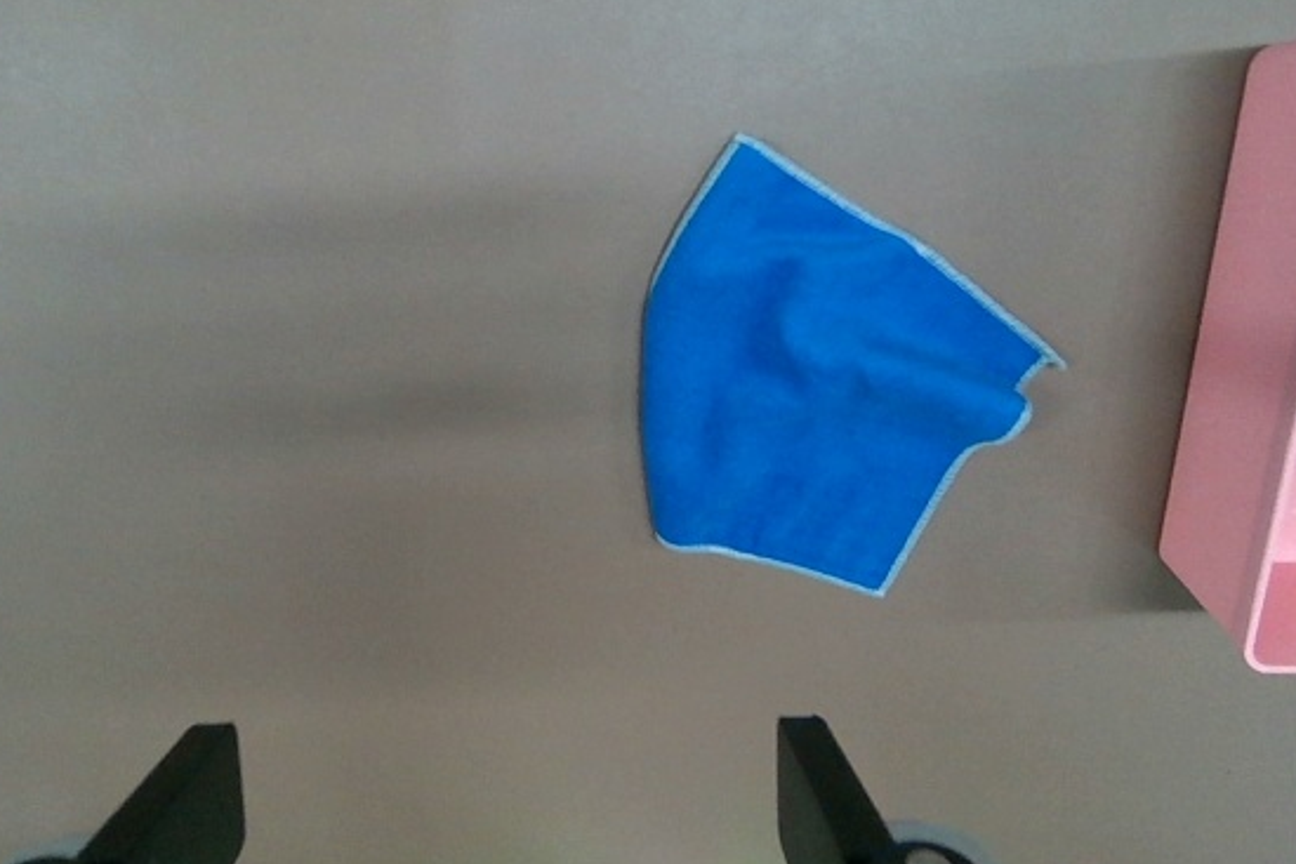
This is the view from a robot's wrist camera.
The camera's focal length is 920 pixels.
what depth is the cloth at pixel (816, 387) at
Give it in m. 0.526m
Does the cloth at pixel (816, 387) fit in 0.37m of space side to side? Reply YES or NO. YES
